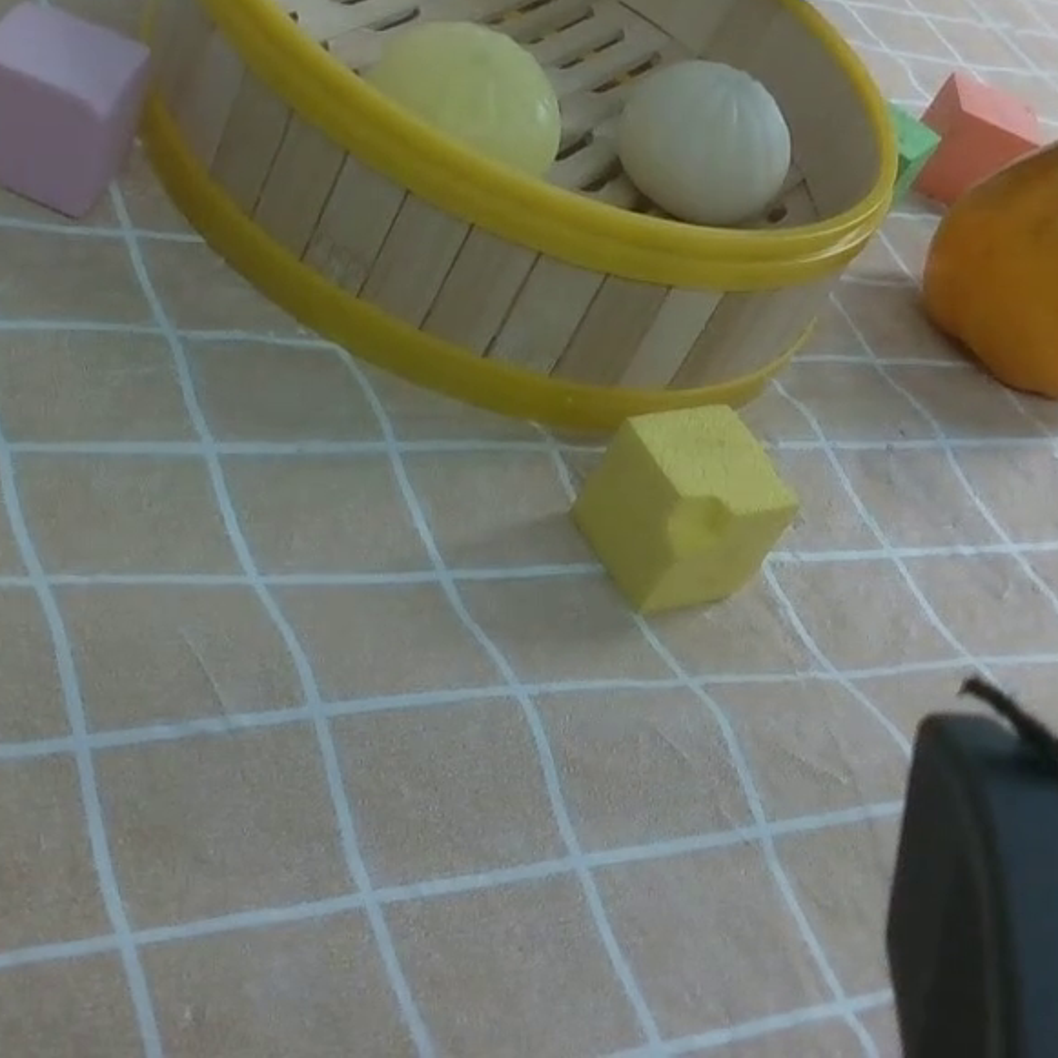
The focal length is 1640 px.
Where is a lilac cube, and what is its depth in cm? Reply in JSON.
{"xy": [53, 90], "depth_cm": 40.2}
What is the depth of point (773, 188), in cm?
48.1
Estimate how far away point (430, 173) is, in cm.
39.4
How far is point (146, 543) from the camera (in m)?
0.36
